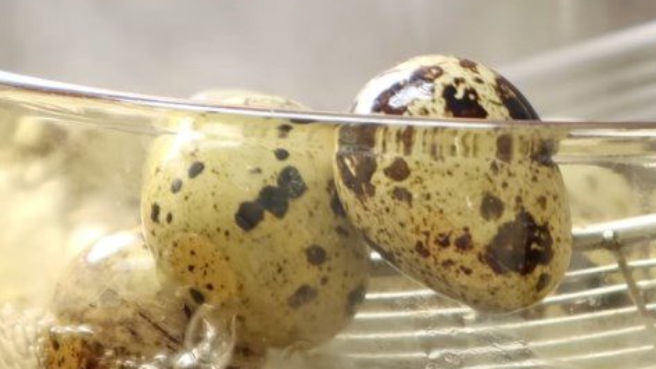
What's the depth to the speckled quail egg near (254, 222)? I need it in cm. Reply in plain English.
Looking through the camera, the speckled quail egg near (254, 222) is about 26.5 centimeters away.
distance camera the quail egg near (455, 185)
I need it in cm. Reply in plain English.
The camera sees the quail egg near (455, 185) at a depth of 25.9 centimeters.
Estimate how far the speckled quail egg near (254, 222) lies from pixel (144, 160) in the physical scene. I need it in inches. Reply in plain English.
Pixel (144, 160) and the speckled quail egg near (254, 222) are 0.6 inches apart.
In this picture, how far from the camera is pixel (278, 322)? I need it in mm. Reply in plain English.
The distance between the lens and pixel (278, 322) is 267 millimeters.
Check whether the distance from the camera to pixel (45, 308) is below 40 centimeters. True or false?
true
